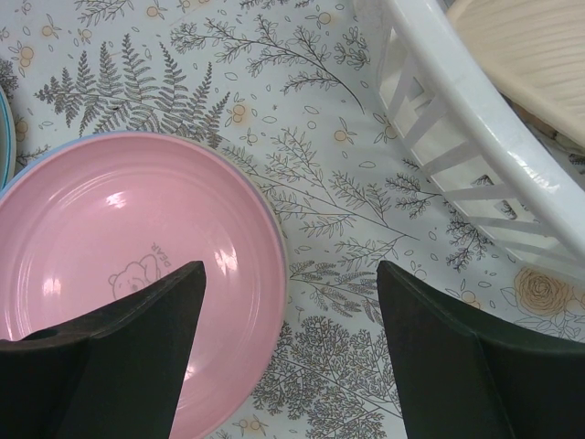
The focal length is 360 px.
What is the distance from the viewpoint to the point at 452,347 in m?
0.080

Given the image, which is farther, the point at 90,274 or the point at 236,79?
the point at 236,79

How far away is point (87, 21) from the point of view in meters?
0.283

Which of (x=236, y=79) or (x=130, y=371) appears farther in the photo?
(x=236, y=79)

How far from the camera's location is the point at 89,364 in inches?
2.59

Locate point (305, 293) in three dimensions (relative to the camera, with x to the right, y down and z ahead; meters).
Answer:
(0.009, 0.051, 0.264)

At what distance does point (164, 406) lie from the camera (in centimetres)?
10.4

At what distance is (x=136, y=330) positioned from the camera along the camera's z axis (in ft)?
0.281

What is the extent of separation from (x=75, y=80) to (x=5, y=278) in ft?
0.519

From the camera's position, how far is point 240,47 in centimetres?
27.2

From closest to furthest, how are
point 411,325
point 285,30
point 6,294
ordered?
point 411,325 < point 6,294 < point 285,30

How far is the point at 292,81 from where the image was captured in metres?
0.268

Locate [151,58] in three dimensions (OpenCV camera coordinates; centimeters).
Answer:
(-11.0, -12.8, 27.8)

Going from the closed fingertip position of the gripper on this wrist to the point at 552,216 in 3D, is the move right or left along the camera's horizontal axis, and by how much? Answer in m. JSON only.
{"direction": "right", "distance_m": 0.073}

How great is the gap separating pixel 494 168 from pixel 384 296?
0.201ft

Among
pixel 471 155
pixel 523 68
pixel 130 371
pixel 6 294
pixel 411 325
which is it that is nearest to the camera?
pixel 130 371

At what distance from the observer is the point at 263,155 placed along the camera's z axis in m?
0.269

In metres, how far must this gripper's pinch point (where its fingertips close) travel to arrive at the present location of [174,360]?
0.057

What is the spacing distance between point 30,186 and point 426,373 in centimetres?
25.6

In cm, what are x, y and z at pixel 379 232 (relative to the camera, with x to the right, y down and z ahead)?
(6.3, 0.7, 26.0)

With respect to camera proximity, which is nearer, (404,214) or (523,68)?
(523,68)

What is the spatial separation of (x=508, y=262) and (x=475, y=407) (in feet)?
0.711

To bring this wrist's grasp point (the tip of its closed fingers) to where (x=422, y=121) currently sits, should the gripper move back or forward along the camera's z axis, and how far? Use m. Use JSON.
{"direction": "forward", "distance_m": 0.026}

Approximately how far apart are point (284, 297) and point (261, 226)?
0.046 meters

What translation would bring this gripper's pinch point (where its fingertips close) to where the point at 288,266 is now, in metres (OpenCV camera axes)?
(-0.002, 0.013, 0.116)

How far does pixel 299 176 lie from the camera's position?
26.6 cm

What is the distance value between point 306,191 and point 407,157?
0.077 meters
